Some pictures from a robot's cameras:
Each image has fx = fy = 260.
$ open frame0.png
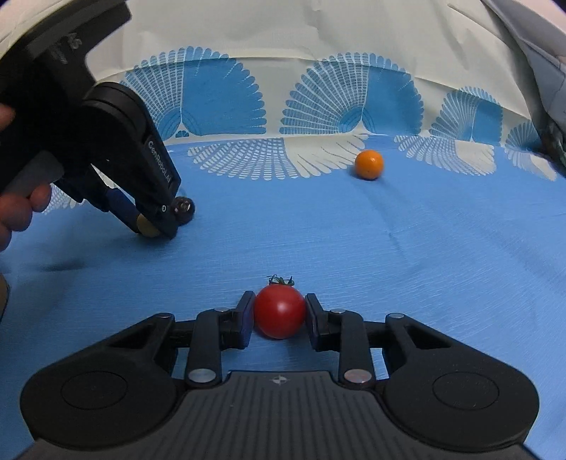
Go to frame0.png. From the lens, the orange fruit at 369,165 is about 28.5cm away.
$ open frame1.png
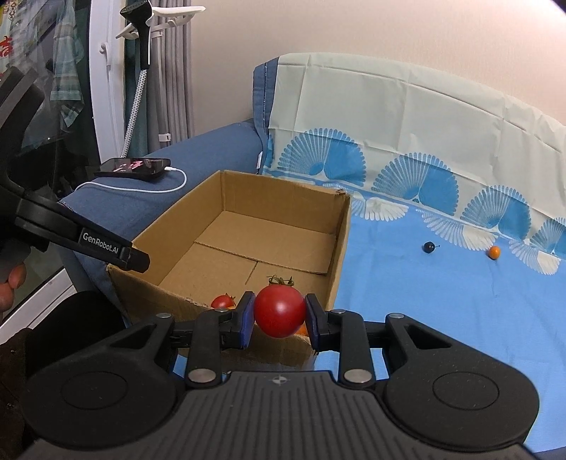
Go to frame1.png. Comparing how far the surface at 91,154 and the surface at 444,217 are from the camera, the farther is the surface at 91,154.
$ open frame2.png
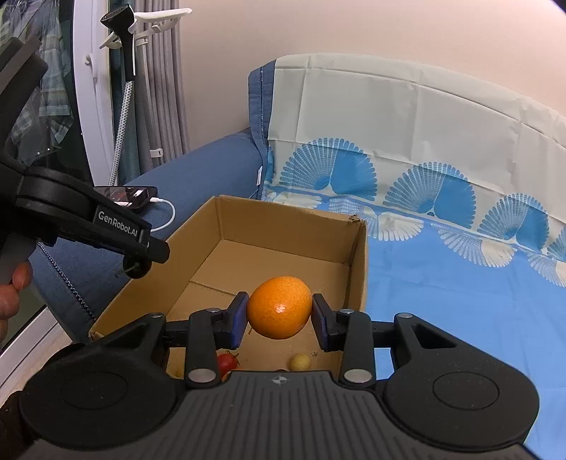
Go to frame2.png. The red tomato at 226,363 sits 29.5cm from the camera.
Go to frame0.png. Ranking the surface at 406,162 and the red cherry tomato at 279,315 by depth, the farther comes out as the surface at 406,162.
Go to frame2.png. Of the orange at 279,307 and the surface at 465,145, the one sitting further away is the surface at 465,145.
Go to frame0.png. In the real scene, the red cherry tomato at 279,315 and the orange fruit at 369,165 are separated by 22.4cm, point to point.
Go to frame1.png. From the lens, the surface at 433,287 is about 46.7cm away.
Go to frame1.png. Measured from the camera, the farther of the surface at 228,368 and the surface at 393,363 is the surface at 228,368.
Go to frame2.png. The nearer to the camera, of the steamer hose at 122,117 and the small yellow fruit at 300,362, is the small yellow fruit.
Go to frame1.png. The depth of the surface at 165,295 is 27.3cm.
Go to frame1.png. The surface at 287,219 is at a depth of 57.1cm.
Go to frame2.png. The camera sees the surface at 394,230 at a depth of 61.6cm.
